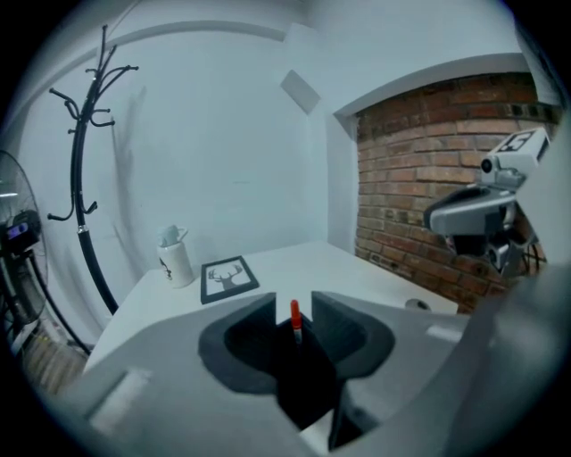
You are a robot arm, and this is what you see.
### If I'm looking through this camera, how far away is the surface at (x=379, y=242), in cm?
58.2 cm

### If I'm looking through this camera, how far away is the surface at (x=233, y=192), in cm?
56.3 cm

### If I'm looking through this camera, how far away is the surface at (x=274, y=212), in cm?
66.2 cm

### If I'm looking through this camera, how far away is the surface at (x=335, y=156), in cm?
57.9 cm

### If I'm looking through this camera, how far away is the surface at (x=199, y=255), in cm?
54.8 cm

